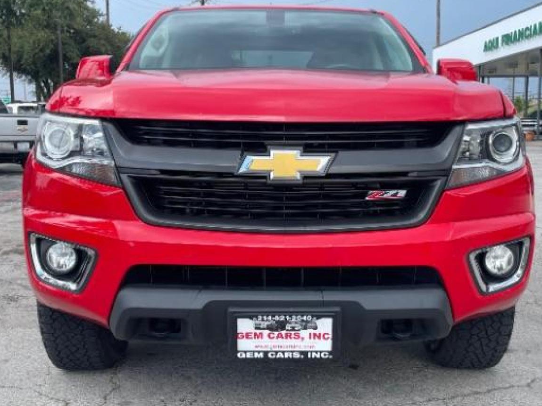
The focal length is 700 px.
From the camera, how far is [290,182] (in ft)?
8.44

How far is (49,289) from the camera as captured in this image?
280cm

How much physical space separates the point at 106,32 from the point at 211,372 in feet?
159

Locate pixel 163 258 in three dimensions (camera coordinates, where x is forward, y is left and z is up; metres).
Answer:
(2.54, 0.39, -0.20)

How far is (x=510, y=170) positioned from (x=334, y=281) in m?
0.85

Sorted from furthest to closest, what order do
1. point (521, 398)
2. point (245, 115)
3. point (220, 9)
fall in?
point (220, 9) → point (521, 398) → point (245, 115)

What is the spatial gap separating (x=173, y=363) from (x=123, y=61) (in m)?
1.63

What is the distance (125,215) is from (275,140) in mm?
629

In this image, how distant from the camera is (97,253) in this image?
2.62 meters

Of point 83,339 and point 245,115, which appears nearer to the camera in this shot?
point 245,115

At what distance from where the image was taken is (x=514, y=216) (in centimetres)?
277

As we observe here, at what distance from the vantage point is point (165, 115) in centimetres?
261

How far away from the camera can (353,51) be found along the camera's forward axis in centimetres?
392

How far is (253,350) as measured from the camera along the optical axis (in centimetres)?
262

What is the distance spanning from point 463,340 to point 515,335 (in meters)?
0.88

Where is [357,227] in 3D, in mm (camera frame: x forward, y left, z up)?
(2588, -323, -92)

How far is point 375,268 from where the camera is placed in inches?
104

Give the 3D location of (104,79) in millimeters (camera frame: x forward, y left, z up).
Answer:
(3161, 749, 557)

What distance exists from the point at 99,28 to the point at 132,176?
4852 centimetres

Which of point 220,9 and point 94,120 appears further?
point 220,9

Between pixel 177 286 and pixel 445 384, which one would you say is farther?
pixel 445 384

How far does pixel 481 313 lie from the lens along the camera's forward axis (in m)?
2.77

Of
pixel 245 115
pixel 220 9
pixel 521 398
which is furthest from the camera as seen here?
pixel 220 9
